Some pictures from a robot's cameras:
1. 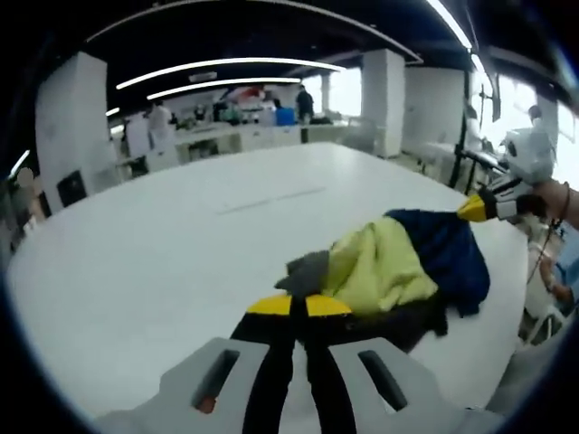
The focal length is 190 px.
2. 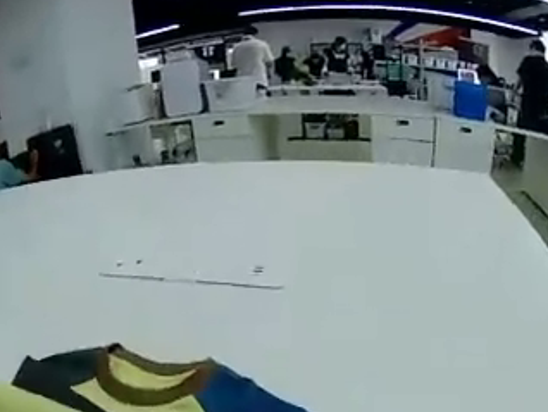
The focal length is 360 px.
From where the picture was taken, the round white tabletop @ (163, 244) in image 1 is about 0.31 m away.
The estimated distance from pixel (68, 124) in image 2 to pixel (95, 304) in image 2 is 2.37 m.
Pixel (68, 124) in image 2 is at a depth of 2.32 m.
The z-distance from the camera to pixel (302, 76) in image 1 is 5.18 m.
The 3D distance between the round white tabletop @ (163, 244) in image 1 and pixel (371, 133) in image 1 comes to 2.87 m.
